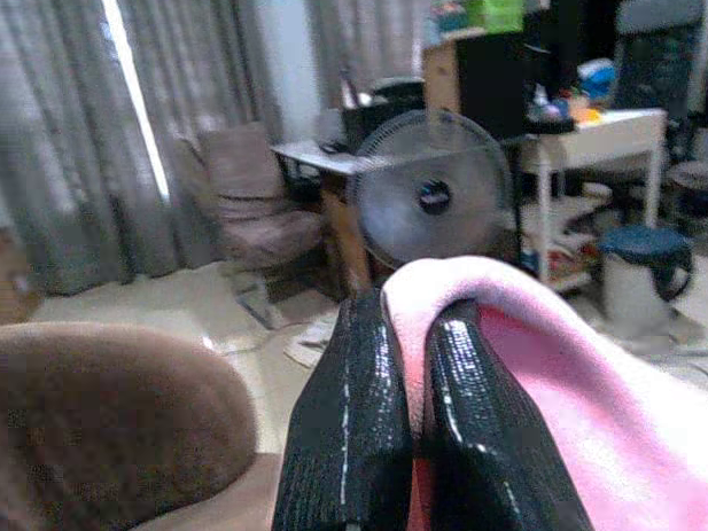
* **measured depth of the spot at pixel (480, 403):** 0.06 m.
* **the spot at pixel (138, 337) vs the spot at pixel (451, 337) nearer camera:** The spot at pixel (451, 337).
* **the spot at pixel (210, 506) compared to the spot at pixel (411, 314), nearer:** The spot at pixel (411, 314).
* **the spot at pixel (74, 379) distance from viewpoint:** 0.66 m.
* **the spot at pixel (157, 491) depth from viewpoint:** 0.69 m.
